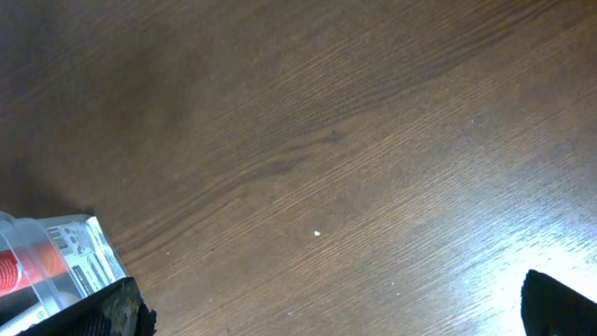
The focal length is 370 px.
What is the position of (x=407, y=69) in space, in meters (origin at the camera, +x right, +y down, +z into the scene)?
(0.094, -0.085, 0.310)

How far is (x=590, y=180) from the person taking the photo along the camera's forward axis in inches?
11.68

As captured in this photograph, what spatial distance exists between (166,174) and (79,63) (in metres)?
0.13

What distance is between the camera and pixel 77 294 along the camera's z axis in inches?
10.30

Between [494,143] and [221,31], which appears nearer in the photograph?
[494,143]

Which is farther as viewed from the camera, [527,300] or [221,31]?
[221,31]

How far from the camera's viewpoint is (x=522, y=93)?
0.989 feet

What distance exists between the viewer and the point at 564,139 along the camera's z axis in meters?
0.30

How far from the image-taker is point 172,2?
1.076ft

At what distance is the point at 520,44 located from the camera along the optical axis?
0.989 feet

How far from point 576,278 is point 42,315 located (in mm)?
443

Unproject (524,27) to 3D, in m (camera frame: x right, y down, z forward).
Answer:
(0.193, -0.120, 0.301)

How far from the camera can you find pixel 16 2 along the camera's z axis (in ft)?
1.12

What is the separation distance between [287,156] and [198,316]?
0.16m

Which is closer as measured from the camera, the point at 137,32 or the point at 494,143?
the point at 494,143

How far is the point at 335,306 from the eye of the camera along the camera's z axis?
316 millimetres

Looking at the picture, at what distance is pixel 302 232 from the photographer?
31.8 centimetres

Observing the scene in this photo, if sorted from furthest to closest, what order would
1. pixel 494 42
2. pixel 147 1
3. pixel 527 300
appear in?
pixel 147 1 → pixel 494 42 → pixel 527 300

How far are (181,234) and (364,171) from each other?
0.17m

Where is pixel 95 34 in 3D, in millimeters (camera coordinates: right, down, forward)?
(-181, -120, 334)

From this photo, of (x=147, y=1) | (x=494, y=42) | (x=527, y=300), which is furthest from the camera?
(x=147, y=1)

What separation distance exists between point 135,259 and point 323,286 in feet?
0.55

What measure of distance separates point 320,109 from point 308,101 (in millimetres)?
13
